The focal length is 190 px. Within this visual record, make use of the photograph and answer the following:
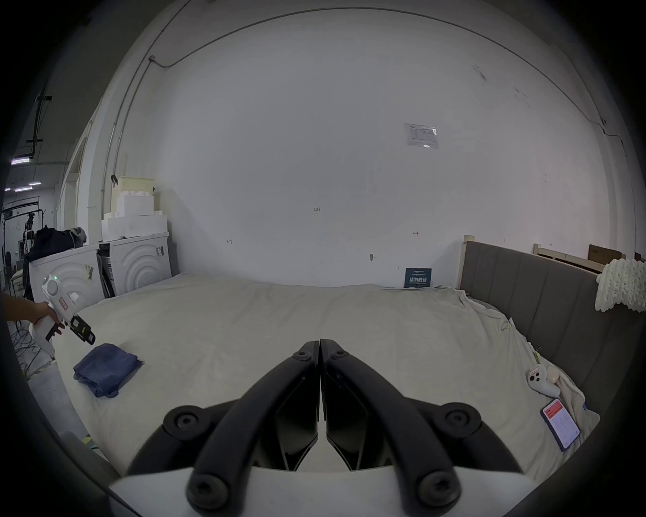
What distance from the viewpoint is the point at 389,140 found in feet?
3.272

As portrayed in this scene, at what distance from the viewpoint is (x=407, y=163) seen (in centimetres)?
101.0

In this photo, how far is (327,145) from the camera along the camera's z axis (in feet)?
3.476

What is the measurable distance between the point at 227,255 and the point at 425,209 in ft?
4.573

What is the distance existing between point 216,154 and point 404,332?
63.94 inches

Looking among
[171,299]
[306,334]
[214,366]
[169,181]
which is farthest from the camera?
[169,181]

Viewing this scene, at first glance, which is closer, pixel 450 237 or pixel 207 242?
pixel 450 237

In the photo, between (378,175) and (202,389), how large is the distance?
126.1 cm

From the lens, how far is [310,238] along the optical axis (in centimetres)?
118.5

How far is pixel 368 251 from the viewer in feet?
3.760

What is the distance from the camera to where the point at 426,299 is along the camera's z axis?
2.884ft

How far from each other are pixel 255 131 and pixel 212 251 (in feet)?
3.118

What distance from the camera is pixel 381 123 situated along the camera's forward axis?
3.218 feet

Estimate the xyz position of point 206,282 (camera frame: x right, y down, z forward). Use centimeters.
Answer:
(-77.2, 15.9, 110.3)

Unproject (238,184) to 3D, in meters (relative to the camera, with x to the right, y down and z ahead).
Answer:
(-0.592, -0.521, 1.187)

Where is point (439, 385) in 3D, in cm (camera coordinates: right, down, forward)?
(28.9, 31.5, 34.7)

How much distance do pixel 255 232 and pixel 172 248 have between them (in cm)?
93.3

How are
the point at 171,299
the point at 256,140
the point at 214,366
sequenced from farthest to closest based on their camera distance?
the point at 256,140, the point at 171,299, the point at 214,366

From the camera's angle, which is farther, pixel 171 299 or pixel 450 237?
pixel 450 237

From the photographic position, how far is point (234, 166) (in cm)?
116.6

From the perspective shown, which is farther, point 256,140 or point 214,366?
point 256,140

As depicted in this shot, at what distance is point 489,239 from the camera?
3.268 ft

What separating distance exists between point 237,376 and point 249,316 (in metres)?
0.341
